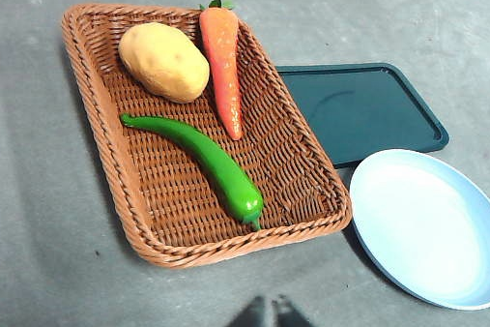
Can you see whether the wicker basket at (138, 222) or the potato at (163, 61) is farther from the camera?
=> The potato lies farther out.
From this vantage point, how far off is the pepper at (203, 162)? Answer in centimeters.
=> Its depth is about 40.0 centimeters.
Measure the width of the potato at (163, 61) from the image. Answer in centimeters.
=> About 6.3 centimeters.
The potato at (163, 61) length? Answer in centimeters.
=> Best guess, 8.9 centimeters.
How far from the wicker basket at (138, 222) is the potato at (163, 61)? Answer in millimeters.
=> That's roughly 181 millimeters.
